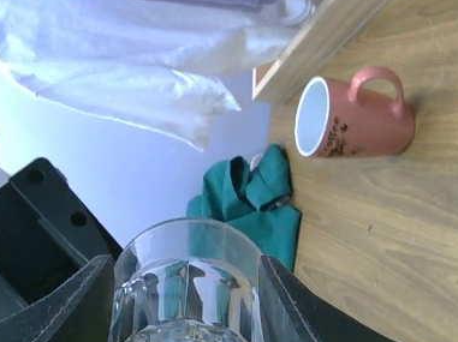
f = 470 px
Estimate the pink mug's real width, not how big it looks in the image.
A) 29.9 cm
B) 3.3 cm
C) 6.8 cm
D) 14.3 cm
C
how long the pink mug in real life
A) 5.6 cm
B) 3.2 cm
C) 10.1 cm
C
